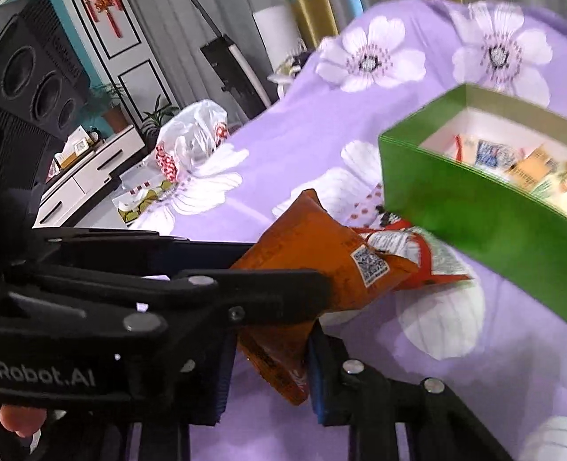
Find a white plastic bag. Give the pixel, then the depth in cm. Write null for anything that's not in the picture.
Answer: 194,133, 72.5 centimeters
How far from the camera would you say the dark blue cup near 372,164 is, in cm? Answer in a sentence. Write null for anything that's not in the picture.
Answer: null
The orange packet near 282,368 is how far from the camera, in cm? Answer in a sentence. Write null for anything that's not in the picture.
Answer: Along the camera's viewing axis, the orange packet near 282,368 is 10.4 centimeters out.
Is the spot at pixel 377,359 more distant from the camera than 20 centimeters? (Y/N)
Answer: N
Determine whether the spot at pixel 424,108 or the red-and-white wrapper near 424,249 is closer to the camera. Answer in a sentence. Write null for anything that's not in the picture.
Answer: Between the spot at pixel 424,108 and the red-and-white wrapper near 424,249, the one that comes first in depth is the red-and-white wrapper near 424,249.
